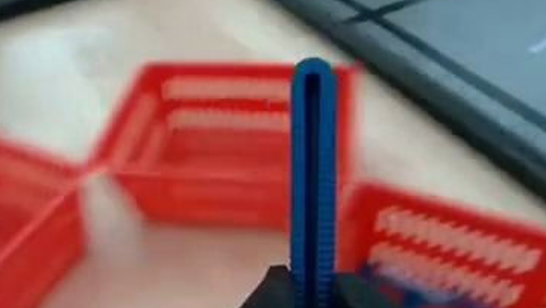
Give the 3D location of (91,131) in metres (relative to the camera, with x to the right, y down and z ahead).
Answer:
(-0.145, -0.018, 0.393)

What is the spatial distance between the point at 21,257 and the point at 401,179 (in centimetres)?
23.8

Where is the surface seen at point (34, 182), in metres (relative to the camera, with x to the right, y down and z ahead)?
(-0.149, 0.018, 0.300)

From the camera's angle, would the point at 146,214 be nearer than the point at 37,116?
Yes

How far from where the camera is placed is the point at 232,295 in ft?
0.892

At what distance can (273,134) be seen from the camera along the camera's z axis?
0.365 m

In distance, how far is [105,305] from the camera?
271 mm

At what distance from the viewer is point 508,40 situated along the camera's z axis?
2036 millimetres

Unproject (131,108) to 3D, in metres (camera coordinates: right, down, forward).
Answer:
(-0.093, -0.029, 0.324)

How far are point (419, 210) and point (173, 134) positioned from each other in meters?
0.197

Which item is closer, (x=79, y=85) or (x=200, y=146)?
(x=200, y=146)

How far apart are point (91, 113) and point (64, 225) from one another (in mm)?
159

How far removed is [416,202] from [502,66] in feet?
6.126

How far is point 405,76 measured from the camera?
0.404 m

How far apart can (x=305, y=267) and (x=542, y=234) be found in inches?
6.72

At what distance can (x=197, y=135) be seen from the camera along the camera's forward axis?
1.214 feet

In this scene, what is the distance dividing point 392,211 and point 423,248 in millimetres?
27

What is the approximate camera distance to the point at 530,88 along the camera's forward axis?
5.870ft

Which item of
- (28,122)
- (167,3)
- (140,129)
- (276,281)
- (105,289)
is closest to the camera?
(276,281)

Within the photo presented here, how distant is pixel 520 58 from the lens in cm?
193.1

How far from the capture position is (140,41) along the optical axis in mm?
494

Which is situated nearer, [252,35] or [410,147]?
[410,147]

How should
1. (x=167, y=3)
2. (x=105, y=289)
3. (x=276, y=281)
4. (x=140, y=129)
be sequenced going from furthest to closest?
(x=167, y=3) > (x=140, y=129) > (x=105, y=289) > (x=276, y=281)
